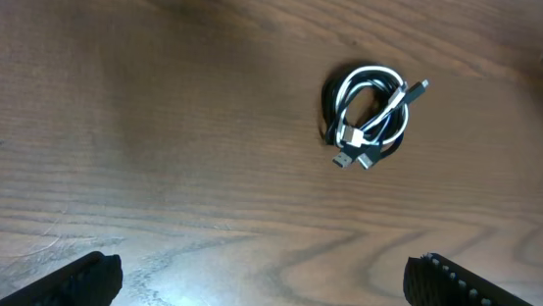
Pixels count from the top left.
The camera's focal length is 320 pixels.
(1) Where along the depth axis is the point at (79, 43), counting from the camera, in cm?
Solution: 22.9
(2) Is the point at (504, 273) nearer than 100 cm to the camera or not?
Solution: yes
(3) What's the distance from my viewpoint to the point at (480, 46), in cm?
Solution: 38.2
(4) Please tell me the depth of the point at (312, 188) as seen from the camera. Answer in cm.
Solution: 29.6
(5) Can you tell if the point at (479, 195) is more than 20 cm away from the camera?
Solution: yes
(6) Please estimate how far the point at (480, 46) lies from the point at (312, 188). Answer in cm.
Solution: 27.7
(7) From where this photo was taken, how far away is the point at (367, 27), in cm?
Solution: 32.2
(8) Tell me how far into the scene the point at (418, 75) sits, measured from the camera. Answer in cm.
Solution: 34.5
